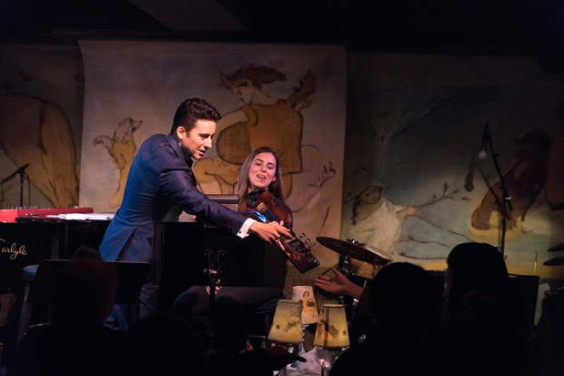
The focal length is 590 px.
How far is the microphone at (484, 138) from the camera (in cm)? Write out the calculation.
Edge pixels: (488, 122), (482, 159)
Actual size parallel to the image plane ~ 37.9 cm
Size in the image = sqrt((488 - 482)**2 + (159 - 122)**2) = 37 px
Distance = focal length * actual size / size in the image = 590 * 37.9 / 37 = 604.4 cm
